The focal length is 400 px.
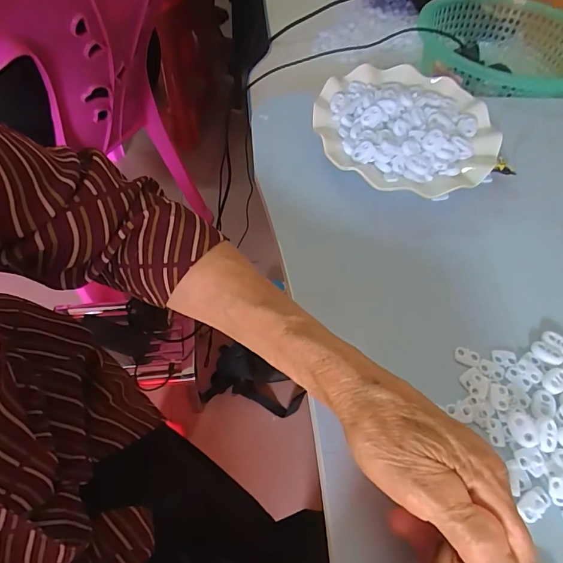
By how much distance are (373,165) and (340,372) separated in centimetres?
22.8

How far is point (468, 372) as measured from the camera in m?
0.29

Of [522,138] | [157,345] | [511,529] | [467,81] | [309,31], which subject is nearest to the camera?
[511,529]

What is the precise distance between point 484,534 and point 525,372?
15.6cm

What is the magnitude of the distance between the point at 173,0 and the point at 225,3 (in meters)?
1.21

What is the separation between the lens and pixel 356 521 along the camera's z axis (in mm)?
237

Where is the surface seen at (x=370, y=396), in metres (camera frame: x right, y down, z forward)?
(0.045, 0.059, 0.206)

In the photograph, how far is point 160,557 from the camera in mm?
333

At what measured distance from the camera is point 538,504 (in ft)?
0.81

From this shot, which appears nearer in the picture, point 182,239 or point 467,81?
point 182,239

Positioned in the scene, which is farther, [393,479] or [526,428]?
[526,428]

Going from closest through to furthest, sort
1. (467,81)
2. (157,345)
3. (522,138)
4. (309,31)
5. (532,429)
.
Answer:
(532,429)
(522,138)
(467,81)
(309,31)
(157,345)

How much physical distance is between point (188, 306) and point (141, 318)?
2.016 ft

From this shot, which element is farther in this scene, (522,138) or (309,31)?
(309,31)

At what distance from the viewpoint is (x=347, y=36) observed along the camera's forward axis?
25.40 inches

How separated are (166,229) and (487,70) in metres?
0.43

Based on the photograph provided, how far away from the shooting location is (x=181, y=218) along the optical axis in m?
0.28

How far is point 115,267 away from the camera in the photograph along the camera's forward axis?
0.29m

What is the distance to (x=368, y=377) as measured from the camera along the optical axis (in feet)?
0.69

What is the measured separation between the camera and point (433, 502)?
0.18m

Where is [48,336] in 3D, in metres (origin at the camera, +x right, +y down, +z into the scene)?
(-0.217, 0.051, 0.374)

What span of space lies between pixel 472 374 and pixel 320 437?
0.12 metres

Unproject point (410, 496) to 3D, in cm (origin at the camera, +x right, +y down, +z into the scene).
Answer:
(5.9, 9.8, 18.4)
